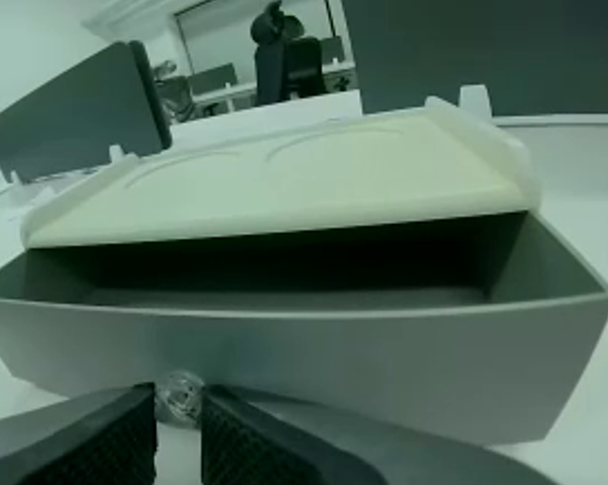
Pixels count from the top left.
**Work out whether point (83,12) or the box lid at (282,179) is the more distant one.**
Point (83,12)

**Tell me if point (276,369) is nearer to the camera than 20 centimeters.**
Yes

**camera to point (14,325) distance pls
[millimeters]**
105 millimeters

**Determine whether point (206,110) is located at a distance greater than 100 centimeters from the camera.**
Yes

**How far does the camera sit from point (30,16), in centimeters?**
219 centimeters

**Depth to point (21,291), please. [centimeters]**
13 centimeters

